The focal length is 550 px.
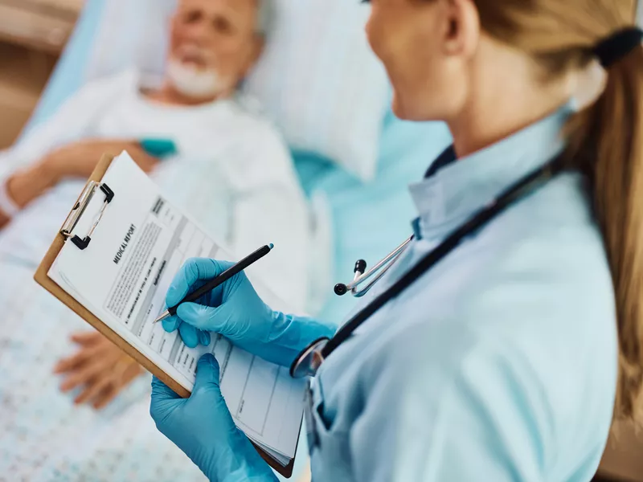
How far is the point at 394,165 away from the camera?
1.44 meters

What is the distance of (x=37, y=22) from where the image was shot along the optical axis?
1.86 m

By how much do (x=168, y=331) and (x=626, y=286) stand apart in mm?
450

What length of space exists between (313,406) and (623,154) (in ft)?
1.32

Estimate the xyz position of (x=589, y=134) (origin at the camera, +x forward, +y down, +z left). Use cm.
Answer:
(51, -10, -25)

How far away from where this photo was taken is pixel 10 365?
2.89ft

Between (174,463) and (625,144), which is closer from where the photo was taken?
(625,144)

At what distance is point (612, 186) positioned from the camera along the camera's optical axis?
0.48 m

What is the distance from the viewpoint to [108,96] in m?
1.46

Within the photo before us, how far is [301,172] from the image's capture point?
156 centimetres

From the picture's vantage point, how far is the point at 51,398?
0.86m

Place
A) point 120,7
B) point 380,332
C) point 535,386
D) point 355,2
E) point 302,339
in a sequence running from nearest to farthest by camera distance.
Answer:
point 535,386 < point 380,332 < point 302,339 < point 355,2 < point 120,7

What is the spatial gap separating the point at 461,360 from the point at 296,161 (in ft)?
3.89

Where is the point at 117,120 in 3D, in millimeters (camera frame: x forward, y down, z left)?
(1426, -313, 526)

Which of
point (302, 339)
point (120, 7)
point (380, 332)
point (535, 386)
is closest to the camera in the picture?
point (535, 386)

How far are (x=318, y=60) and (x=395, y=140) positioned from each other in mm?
297

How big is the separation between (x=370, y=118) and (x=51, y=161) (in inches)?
30.6

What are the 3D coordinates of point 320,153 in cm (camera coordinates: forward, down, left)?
(153, -24, 0)

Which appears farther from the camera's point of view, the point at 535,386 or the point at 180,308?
the point at 180,308

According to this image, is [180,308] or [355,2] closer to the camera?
[180,308]

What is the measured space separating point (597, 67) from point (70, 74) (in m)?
1.61

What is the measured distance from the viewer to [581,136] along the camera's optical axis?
0.51 meters

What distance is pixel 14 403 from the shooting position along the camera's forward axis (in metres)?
0.84
